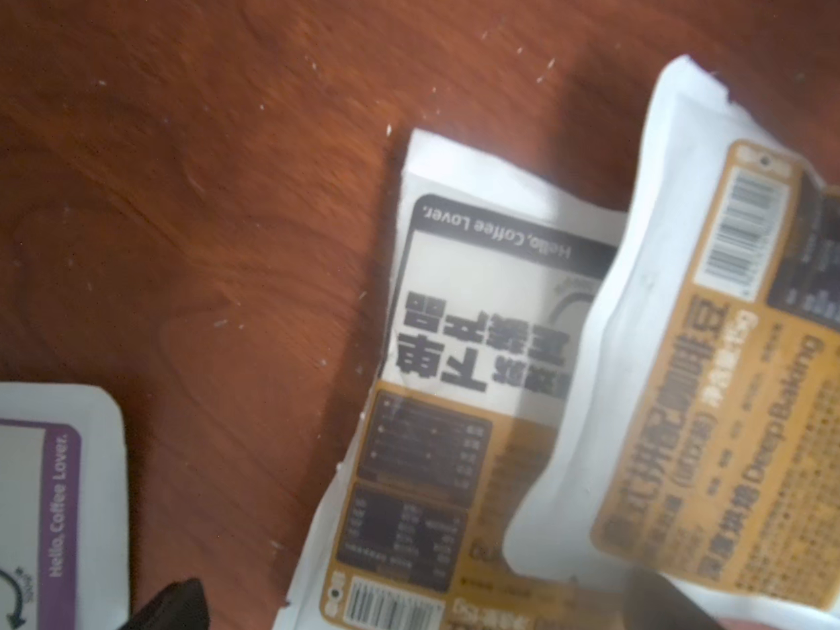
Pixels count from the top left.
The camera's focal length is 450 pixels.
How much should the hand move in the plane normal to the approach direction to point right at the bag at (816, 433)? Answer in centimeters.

8.1 cm right, 3.0 cm up

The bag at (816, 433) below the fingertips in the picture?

no

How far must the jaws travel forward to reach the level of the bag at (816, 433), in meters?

0.012 m

